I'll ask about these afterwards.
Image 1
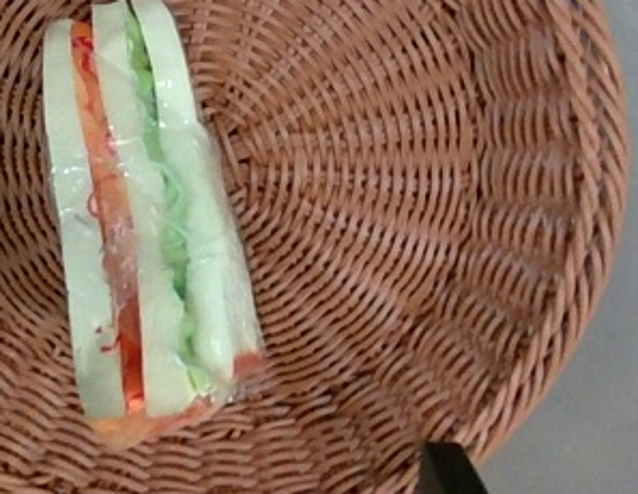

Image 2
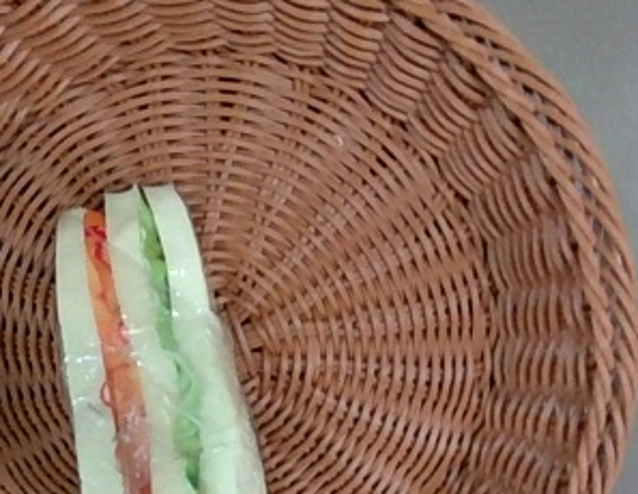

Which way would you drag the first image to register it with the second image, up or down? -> Down.
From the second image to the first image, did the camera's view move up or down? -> Down.
